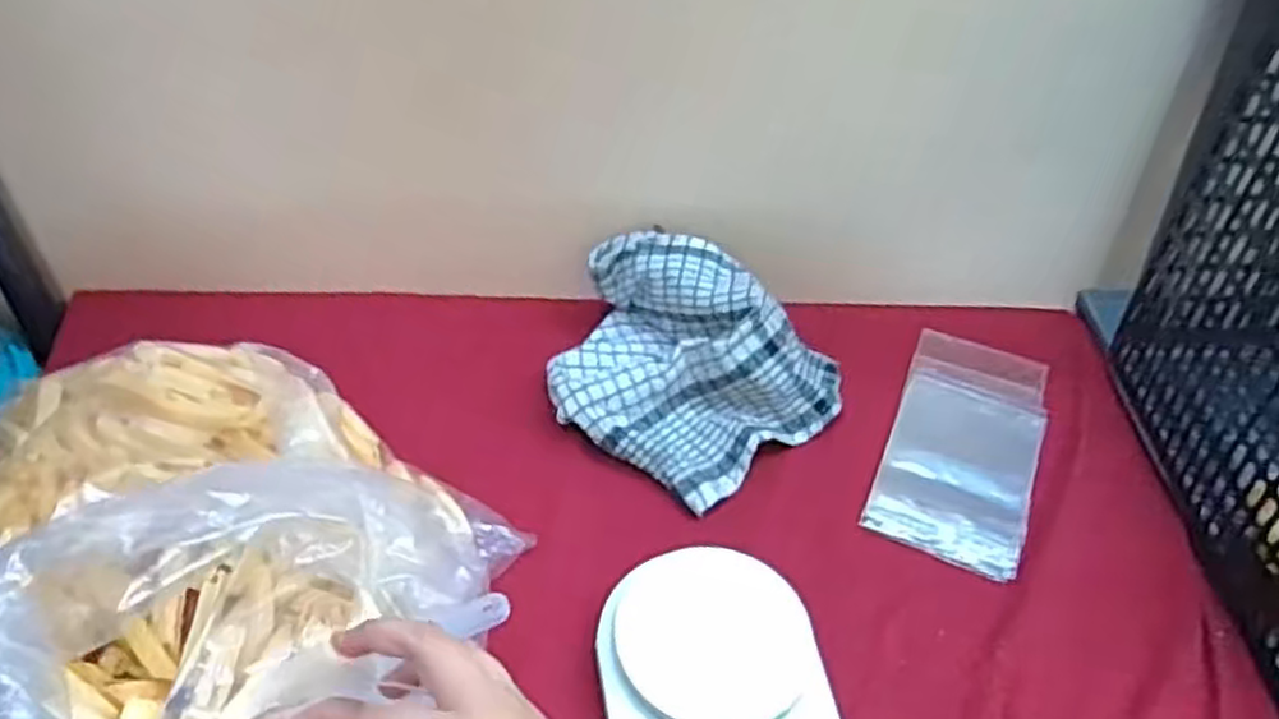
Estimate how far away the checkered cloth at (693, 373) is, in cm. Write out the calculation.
Edge pixels: (590, 251), (835, 420)
Physical size ≈ 20.8 cm
Apparent size = √((835 - 590)² + (420 - 251)²) = 298 px
Focal length ≈ 950 px
Depth = focal length × physical size / apparent size = 950 × 20.8 / 298 = 66.3 cm
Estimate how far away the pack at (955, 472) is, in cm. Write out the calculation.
Edge pixels: (1001, 350), (934, 558)
Physical size ≈ 15.6 cm
Apparent size = √((1001 - 934)² + (558 - 350)²) = 219 px
Depth = focal length × physical size / apparent size = 950 × 15.6 / 219 = 67.7 cm
